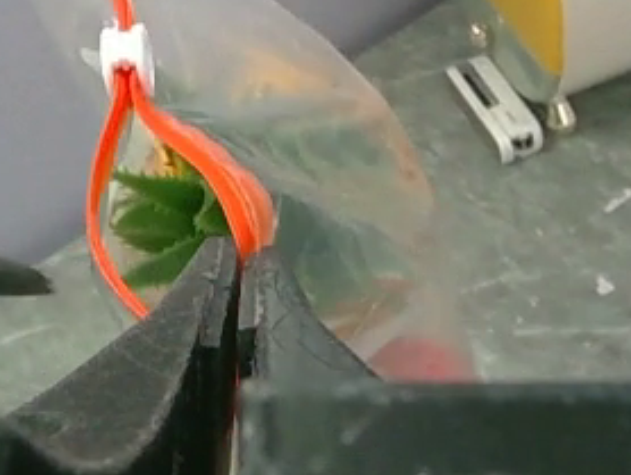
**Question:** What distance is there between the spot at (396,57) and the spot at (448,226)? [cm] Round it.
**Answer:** 20 centimeters

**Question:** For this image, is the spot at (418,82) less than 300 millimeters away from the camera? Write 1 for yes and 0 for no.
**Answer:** 0

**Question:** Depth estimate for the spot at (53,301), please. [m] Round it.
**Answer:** 0.73 meters

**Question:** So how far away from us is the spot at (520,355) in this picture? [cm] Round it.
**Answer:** 60 centimeters

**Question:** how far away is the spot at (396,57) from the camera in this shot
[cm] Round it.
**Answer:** 80 centimeters

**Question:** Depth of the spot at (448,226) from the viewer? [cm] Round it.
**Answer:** 68 centimeters

